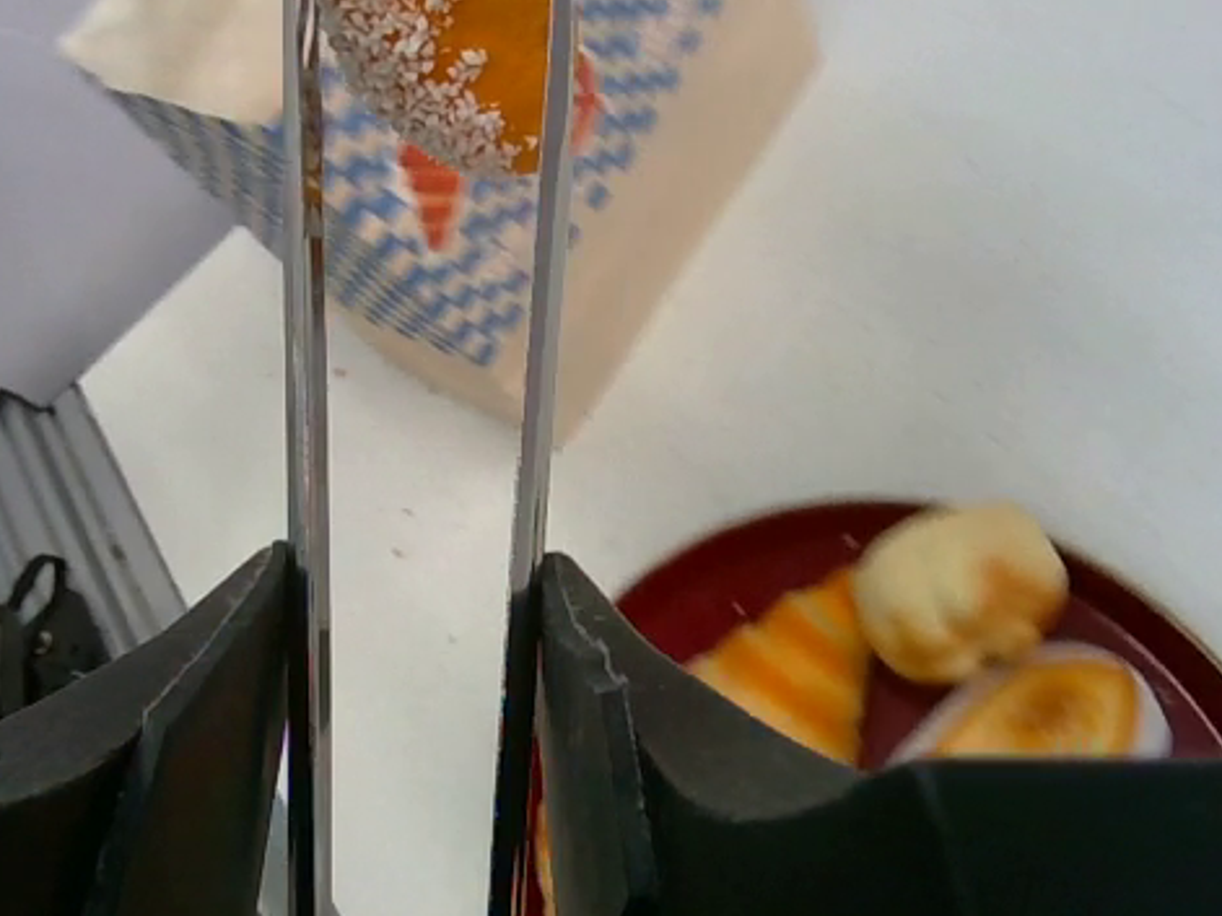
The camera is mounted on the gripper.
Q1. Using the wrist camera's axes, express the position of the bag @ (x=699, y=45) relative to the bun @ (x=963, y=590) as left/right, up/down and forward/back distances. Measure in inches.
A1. 2.5 to the left / 10.0 up / 5.3 forward

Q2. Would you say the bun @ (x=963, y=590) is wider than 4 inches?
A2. no

